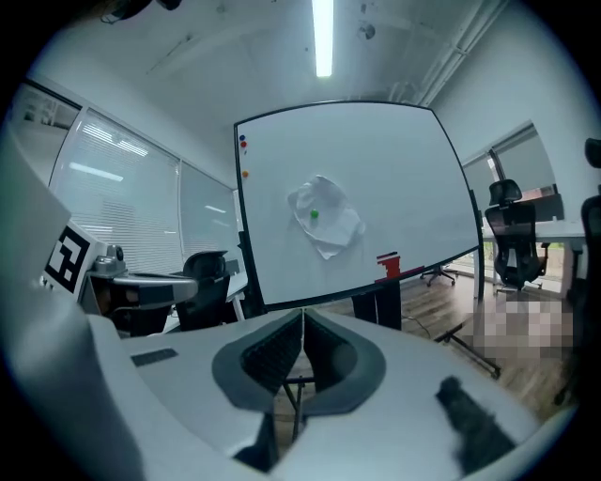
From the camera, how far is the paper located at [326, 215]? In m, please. 0.53 m.
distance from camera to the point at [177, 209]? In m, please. About 1.30 m from the camera.
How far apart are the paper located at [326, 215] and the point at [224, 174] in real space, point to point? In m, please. Approximately 2.70 m.
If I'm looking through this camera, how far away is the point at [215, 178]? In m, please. Depth: 2.08 m.
